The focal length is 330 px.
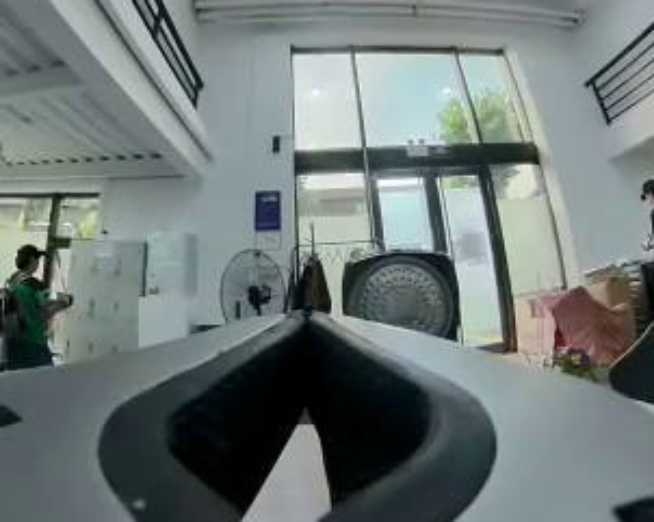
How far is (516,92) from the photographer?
418.8cm

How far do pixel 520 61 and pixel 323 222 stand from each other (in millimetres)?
3898

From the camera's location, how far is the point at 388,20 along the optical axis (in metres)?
3.830

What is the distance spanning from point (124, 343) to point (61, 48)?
8.789 ft

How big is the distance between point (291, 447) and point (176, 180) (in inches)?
135.59

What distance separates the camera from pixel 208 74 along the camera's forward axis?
361.1cm

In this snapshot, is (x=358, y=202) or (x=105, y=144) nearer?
(x=105, y=144)

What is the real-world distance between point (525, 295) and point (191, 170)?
430.3 cm

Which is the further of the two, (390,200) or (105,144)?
(390,200)

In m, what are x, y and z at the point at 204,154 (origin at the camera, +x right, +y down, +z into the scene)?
(-1.397, -1.149, 3.412)

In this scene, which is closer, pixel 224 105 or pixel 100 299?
pixel 100 299

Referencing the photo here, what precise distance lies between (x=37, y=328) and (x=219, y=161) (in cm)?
249.8

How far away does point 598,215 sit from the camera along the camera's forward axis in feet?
12.625

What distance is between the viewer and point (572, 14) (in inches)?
140.43

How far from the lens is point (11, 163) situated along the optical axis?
3.253 meters

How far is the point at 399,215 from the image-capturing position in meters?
3.986

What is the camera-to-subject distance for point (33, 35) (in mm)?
1296

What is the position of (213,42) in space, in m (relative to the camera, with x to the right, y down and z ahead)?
(-1.592, -2.920, 3.630)

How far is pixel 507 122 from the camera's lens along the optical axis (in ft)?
13.807

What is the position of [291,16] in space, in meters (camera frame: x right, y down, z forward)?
(-0.462, -3.176, 3.466)

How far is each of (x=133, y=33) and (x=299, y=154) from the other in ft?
8.315
